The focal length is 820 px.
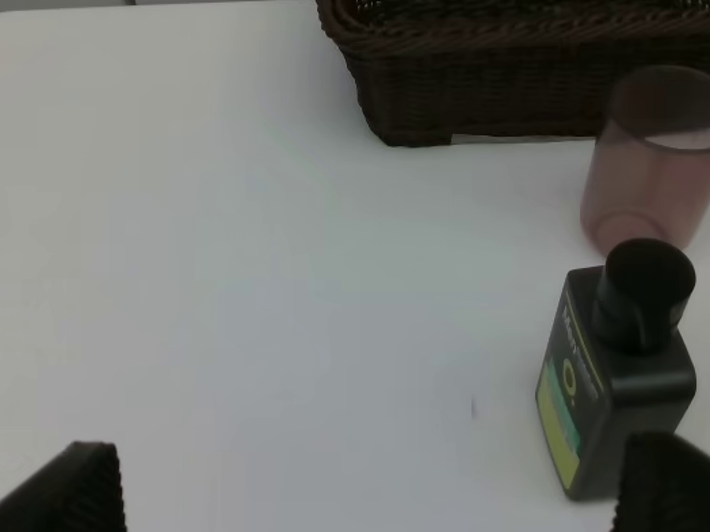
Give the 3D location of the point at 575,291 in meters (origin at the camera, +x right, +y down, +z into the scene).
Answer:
(0.092, 0.011, 0.349)

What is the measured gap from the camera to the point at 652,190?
430 millimetres

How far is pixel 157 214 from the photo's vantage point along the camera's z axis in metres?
0.510

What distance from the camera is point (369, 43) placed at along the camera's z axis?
1.517 feet

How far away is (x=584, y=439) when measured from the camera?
13.75 inches

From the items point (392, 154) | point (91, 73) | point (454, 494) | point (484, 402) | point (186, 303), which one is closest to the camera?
point (454, 494)

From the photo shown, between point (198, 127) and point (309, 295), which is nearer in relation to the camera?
point (309, 295)

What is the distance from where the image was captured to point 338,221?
0.506 meters

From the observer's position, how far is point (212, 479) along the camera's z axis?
0.398 m

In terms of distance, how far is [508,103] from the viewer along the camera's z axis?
0.514 meters

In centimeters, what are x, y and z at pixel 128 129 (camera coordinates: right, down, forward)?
(-15.5, -9.4, 56.2)

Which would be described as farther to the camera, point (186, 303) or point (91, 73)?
point (91, 73)

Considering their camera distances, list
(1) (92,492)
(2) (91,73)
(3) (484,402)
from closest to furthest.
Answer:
(1) (92,492) < (3) (484,402) < (2) (91,73)

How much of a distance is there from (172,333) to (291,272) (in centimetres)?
7.7

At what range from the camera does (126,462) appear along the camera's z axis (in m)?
0.403

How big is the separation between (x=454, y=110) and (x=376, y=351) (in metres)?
0.168

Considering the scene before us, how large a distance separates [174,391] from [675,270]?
252mm

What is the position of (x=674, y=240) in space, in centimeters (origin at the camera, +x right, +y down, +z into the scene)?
(17.8, -1.4, 46.6)

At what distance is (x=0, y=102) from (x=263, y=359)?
0.296 meters

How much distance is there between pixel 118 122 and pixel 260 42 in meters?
0.129

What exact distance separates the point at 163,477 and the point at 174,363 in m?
0.065

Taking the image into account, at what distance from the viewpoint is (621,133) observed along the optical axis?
424 mm

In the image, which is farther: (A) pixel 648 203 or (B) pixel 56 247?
(B) pixel 56 247
